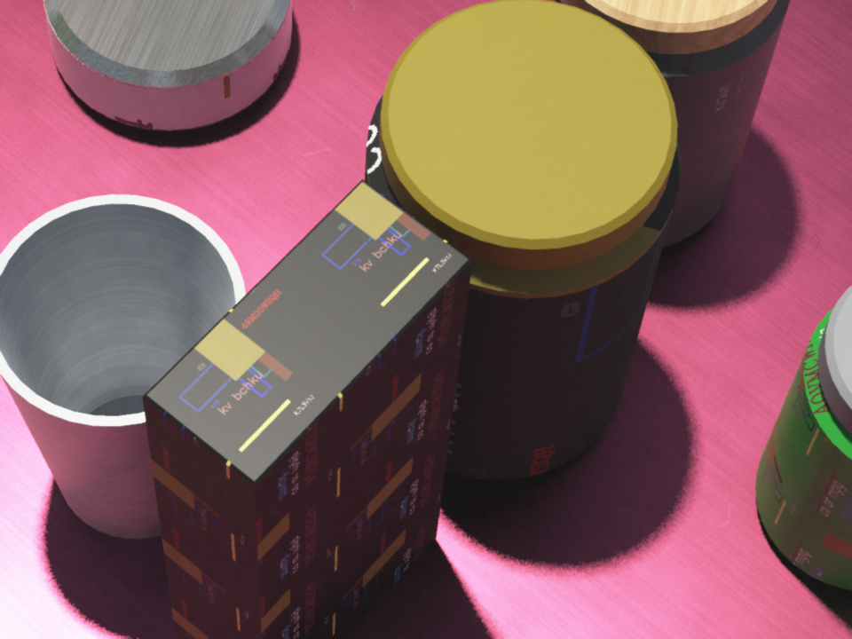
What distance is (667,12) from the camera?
2.217 feet

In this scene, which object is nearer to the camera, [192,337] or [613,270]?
[613,270]

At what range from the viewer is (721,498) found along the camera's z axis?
748mm

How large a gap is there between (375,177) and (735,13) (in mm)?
121

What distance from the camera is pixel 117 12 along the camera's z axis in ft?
2.57

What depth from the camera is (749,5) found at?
0.68m

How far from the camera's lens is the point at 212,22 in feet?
2.57

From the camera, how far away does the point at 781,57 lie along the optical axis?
2.725 ft

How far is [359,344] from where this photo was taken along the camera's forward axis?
1.852 ft

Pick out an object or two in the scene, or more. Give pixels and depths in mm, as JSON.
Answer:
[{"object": "jar", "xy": [536, 213], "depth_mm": 620}, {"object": "cup", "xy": [106, 340], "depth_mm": 721}]

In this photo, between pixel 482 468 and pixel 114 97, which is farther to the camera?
pixel 114 97

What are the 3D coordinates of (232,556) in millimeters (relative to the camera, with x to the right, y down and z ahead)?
(-50, 62, 600)

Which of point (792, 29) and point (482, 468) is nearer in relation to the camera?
point (482, 468)

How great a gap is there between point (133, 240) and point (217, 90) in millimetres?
118

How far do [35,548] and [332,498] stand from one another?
15.8 cm

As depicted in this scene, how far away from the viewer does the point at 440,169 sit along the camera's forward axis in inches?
24.60

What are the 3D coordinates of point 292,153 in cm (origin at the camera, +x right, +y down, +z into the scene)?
(-4.6, -5.7, 80.2)

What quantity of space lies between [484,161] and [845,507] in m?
0.16
